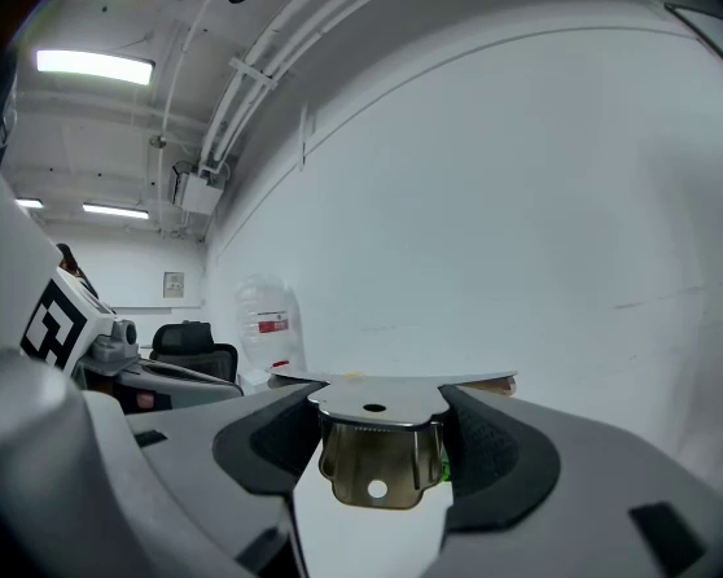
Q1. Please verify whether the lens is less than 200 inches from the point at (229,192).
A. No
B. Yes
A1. B.

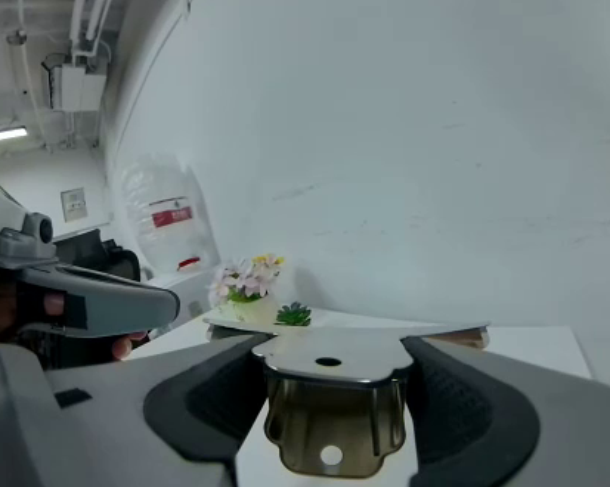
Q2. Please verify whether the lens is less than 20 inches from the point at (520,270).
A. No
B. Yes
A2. B.

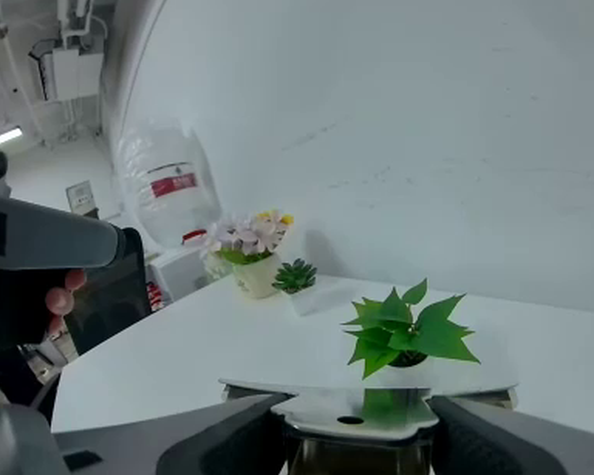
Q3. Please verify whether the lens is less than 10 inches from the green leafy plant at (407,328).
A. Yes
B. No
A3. A.

